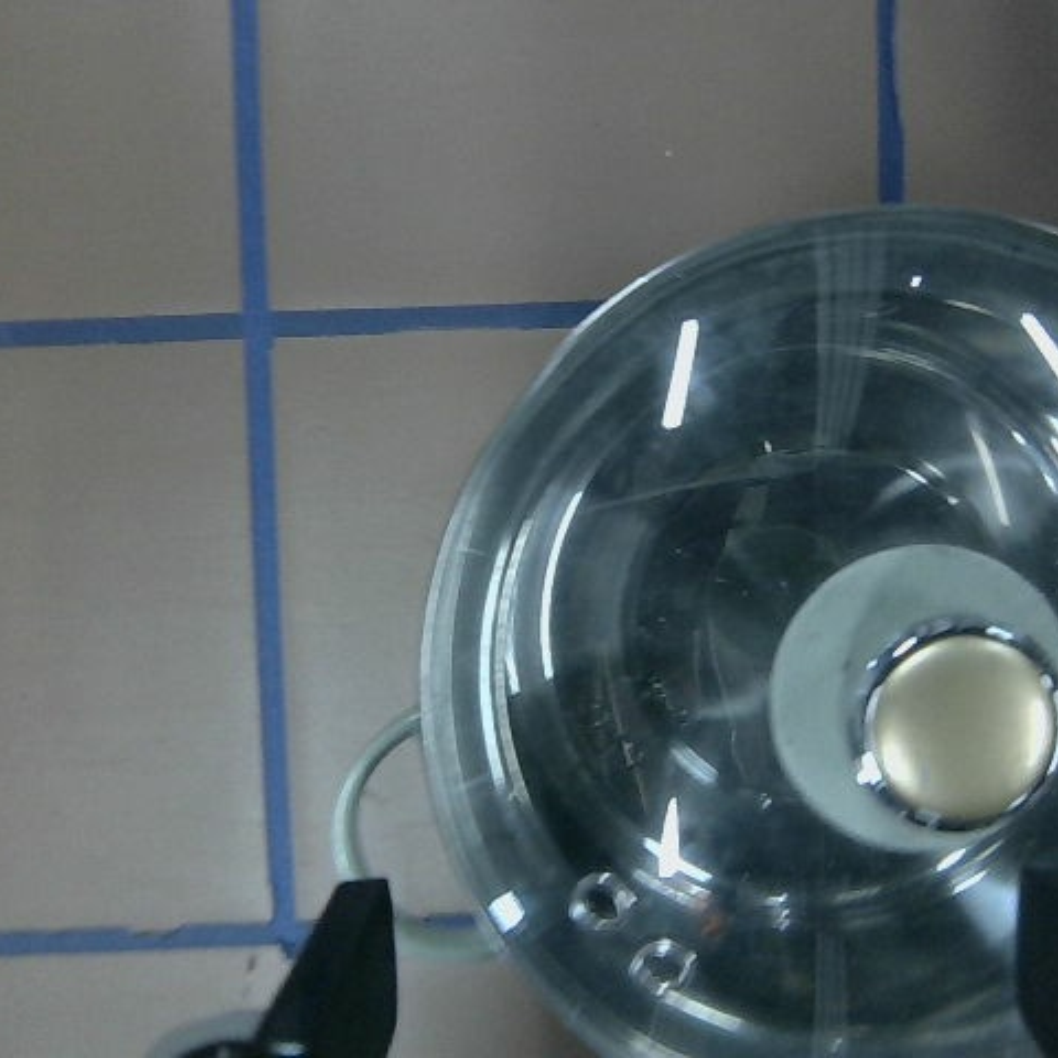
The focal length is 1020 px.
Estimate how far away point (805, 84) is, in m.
0.388
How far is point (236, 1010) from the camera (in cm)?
40.6
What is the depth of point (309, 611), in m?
0.399
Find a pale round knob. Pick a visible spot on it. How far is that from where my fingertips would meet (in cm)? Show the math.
Where the fingertips would meet: pixel (697, 898), depth ≈ 16.0 cm
Pale round knob: pixel (962, 717), depth ≈ 20.4 cm
Forward = object depth − fingertip depth = 20.4 − 16.0 = 4.4 cm
Right of the fingertips ≈ 5.6 cm
Down from the fingertips ≈ -2.0 cm
Total distance = √(forward² + right² + down²) = √(4.4² + 5.6² + (-2.0)²) = 7.4 cm
